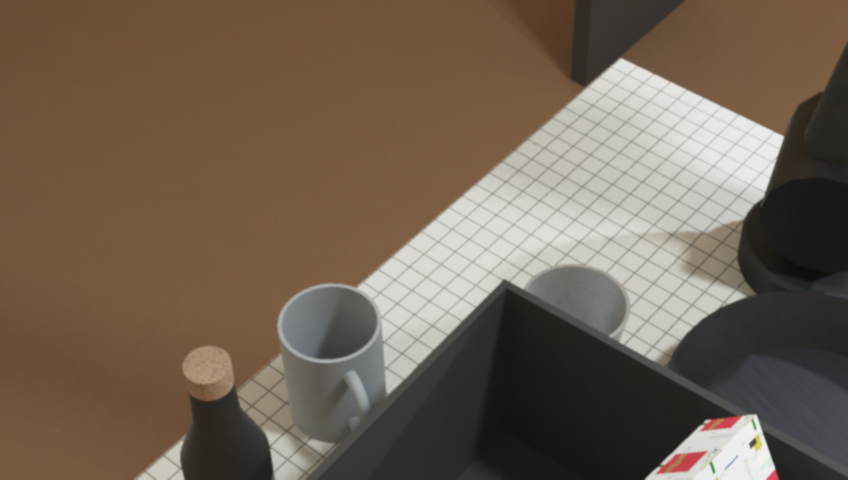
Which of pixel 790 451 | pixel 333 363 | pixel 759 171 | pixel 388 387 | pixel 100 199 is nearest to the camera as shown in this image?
pixel 790 451

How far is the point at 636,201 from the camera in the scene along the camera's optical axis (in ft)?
4.353

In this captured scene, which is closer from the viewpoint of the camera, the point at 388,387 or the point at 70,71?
the point at 388,387

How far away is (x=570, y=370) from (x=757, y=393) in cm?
20.8

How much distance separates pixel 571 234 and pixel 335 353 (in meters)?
0.251

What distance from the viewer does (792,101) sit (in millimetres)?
2684

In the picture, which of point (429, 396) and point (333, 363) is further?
point (333, 363)

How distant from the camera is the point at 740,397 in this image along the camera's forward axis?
45.93 inches

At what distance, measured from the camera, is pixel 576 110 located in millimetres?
1414

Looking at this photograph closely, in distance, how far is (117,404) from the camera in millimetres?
2238

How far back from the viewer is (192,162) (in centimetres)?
260.7

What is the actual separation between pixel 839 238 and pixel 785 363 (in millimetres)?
111

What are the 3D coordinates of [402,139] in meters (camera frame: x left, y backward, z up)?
(0.039, -2.637, 0.180)

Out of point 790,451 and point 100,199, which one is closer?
point 790,451

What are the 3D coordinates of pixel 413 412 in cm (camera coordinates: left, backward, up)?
(0.7, -99.7, -11.7)

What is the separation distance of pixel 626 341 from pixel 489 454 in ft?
0.535

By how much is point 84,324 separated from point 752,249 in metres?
1.390

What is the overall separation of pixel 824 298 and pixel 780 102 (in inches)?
61.47

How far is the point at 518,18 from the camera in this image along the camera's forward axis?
9.419 feet

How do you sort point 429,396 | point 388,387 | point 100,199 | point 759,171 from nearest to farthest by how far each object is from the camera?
point 429,396 → point 388,387 → point 759,171 → point 100,199

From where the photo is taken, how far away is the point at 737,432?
886 millimetres

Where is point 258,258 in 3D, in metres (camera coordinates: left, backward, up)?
(0.275, -2.442, -0.031)

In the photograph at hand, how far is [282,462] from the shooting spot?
1138 mm
